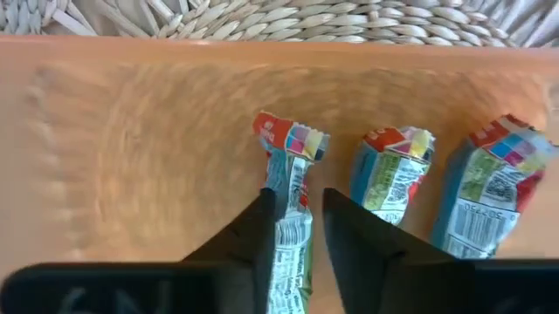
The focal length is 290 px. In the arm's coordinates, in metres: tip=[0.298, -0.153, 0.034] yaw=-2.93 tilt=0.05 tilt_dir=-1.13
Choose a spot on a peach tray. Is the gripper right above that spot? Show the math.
Peach tray: pixel (132, 157)
Going straight down, the gripper lands at: (305, 202)
Gap right in the image: about -0.084 m
Gap up in the image: about 0.006 m
Image right, in the arm's axes = (cos(yaw), sin(yaw)) = (cos(-2.93), sin(-2.93)) = (-0.978, -0.210)
Image up, in the arm's axes = (-sin(yaw), cos(yaw)) = (0.210, -0.978)
Move = gap right * image right + gap up * image up = -0.084 * (-0.978, -0.210) + 0.006 * (0.210, -0.978) = (0.083, 0.012) m
New position = tip + move = (0.298, -0.153) + (0.083, 0.012) = (0.381, -0.141) m
Distance to move = sqrt(0.083^2 + 0.012^2) = 0.084 m
Lined up (within 0.02 m)? 0.084 >= 0.02, so no
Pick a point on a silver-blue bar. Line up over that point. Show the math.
Silver-blue bar: pixel (290, 187)
Going straight down, the gripper lands at: (305, 202)
Gap right in the image: about -0.006 m
Gap up in the image: about 0.006 m
Image right, in the arm's axes = (cos(yaw), sin(yaw)) = (cos(-2.93), sin(-2.93)) = (-0.978, -0.210)
Image up, in the arm's axes = (-sin(yaw), cos(yaw)) = (0.210, -0.978)
Move = gap right * image right + gap up * image up = -0.006 * (-0.978, -0.210) + 0.006 * (0.210, -0.978) = (0.007, -0.005) m
New position = tip + move = (0.298, -0.153) + (0.007, -0.005) = (0.305, -0.158) m
Distance to move = sqrt(0.007^2 + (-0.005)^2) = 0.009 m
Lined up to begin with (within 0.02 m)? 0.009 < 0.02, so yes
